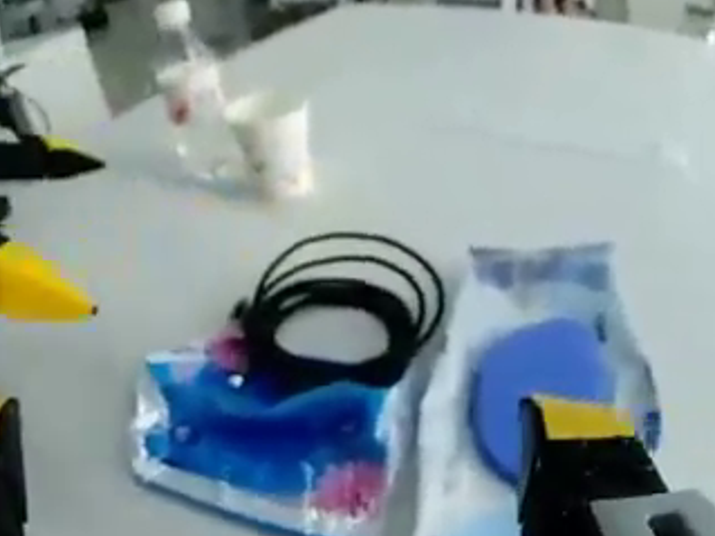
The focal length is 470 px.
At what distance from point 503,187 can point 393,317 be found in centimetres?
17.2

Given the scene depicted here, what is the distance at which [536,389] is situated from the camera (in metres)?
0.230

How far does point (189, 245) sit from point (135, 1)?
4776mm

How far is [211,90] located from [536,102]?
0.369 m

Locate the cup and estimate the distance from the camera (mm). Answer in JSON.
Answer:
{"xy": [270, 140], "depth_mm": 363}

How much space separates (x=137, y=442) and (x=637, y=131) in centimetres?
52.7

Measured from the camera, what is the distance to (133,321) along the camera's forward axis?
11.96 inches

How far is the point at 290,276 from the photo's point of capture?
331 millimetres

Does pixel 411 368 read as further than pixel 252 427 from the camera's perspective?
Yes

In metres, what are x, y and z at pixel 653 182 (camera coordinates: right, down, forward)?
(0.275, -0.064, 0.371)

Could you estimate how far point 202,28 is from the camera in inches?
135.34

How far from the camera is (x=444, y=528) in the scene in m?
0.179

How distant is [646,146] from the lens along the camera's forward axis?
0.416 metres

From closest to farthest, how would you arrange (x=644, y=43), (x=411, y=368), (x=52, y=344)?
(x=411, y=368)
(x=52, y=344)
(x=644, y=43)

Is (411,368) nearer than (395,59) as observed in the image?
Yes

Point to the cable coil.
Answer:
[337,299]

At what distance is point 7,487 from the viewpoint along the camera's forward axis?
0.216 ft

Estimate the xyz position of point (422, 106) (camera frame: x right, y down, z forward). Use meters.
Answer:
(0.080, -0.184, 0.527)

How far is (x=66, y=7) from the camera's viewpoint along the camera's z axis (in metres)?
3.674
